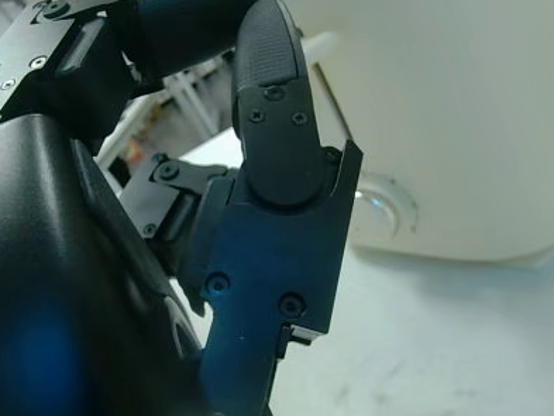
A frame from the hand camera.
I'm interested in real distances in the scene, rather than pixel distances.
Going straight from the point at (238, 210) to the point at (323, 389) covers 14 cm.
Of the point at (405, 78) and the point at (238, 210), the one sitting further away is the point at (405, 78).
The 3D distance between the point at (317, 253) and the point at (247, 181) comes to 2 cm.
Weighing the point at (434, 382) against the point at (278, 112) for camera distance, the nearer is the point at (278, 112).
